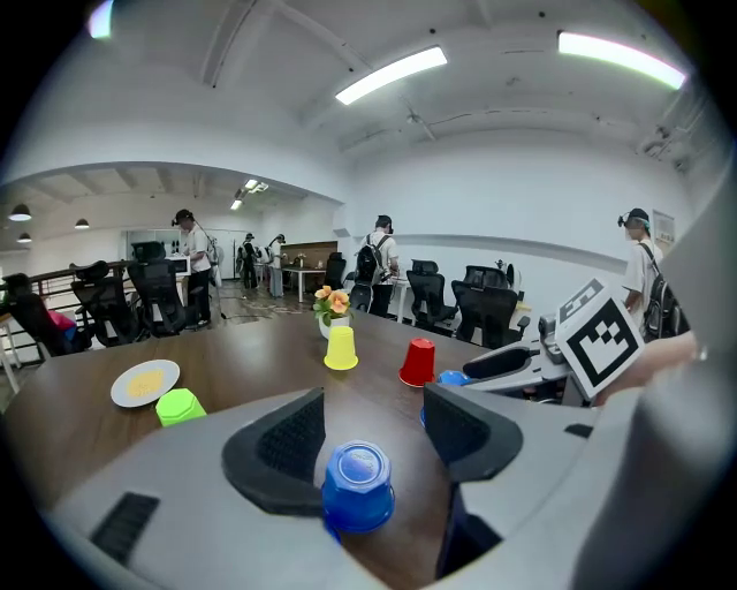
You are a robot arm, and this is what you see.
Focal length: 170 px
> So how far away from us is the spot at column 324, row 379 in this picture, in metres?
0.310 metres
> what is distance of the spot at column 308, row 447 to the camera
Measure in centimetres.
6.7 centimetres
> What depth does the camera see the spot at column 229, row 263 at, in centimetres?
440.6 centimetres
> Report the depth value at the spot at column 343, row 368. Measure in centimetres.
34.9 centimetres
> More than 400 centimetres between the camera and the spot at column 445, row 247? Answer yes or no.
no
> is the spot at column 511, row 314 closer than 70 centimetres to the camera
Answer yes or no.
no
